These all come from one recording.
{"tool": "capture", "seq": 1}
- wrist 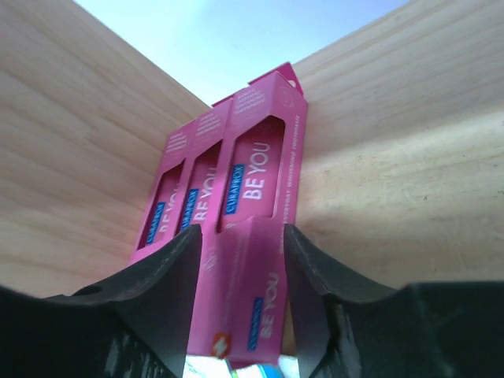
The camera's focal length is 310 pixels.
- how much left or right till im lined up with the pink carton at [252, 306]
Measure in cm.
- Right by 0.5 cm.
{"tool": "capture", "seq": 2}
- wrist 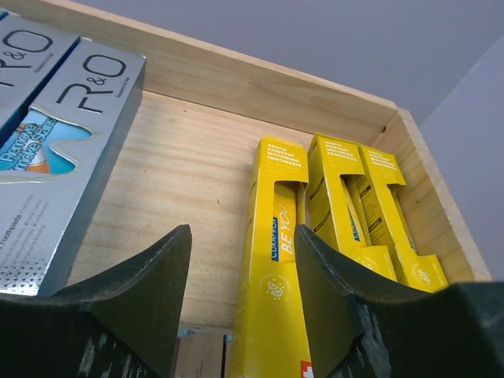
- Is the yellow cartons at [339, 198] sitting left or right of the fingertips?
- Right.
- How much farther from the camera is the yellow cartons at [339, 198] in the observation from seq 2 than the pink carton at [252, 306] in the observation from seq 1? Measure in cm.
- 7.5 cm.
